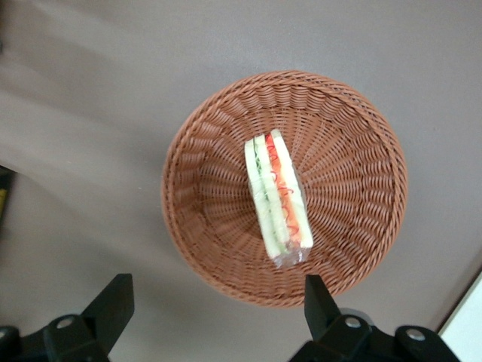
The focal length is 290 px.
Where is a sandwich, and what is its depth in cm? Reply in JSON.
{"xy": [276, 200], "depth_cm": 30.4}
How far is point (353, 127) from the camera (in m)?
0.348
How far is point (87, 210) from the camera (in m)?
0.419
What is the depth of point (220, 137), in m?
0.378
